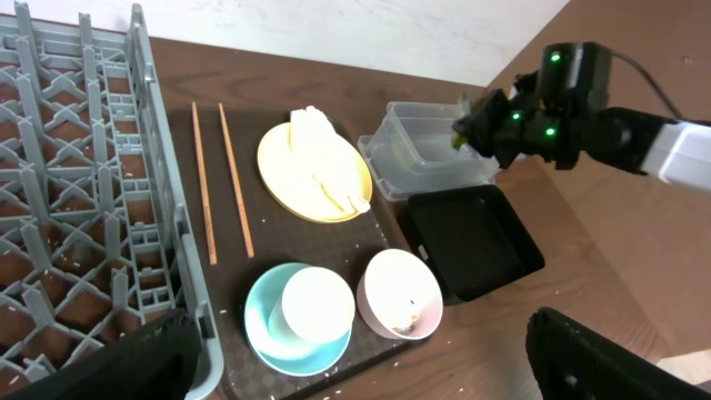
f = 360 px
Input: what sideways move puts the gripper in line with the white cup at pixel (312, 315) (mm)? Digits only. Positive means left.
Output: 43
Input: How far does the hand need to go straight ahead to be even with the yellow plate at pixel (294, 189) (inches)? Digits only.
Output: 16.0
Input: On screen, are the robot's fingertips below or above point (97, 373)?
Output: above
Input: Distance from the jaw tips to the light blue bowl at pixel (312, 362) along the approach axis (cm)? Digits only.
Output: 19.8
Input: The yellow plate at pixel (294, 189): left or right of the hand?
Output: left
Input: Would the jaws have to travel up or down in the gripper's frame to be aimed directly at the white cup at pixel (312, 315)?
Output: down
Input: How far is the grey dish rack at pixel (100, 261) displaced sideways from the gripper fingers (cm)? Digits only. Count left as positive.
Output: 25.5
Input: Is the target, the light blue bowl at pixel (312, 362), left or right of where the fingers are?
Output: left
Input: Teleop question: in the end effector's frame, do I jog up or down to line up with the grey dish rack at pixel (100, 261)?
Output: down
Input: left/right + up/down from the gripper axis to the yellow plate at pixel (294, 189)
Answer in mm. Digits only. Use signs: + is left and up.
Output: (92, -144)
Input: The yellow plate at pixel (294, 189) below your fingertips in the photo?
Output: no
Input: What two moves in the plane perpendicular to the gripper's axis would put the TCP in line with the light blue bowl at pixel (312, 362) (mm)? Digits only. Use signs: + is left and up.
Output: (48, -253)
